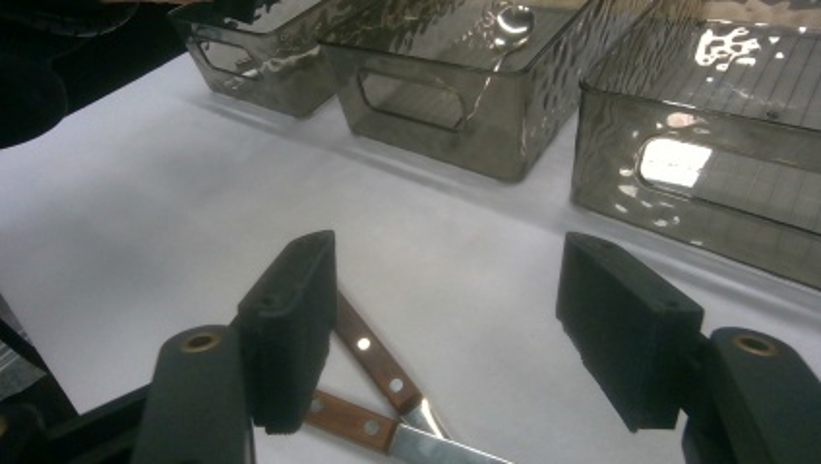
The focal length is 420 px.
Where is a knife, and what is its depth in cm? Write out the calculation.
Location: (399, 391)
Endpoints: (374, 380), (398, 361)
Apparent size = sqrt((398 - 374)^2 + (380 - 361)^2) = 31 px
Physical size: about 1.4 cm
Distance = focal length * physical size / apparent size = 420 * 1.4 / 31 = 19.0 cm
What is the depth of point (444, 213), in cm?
26.2
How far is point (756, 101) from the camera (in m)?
0.281
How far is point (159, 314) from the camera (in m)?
0.248
